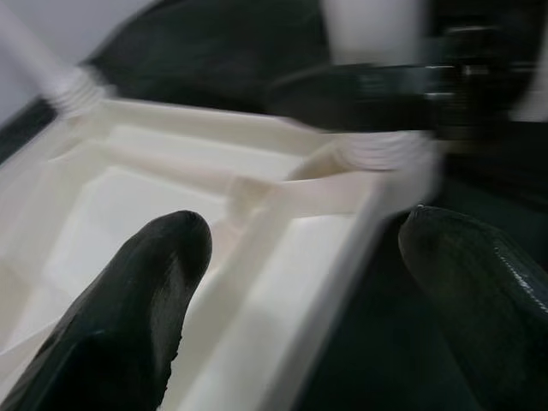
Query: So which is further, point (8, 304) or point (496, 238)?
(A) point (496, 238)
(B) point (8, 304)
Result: (B) point (8, 304)
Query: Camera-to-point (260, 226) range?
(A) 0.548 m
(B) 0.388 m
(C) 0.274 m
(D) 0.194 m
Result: (D) 0.194 m
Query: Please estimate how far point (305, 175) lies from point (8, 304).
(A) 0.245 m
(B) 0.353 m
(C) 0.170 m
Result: (A) 0.245 m
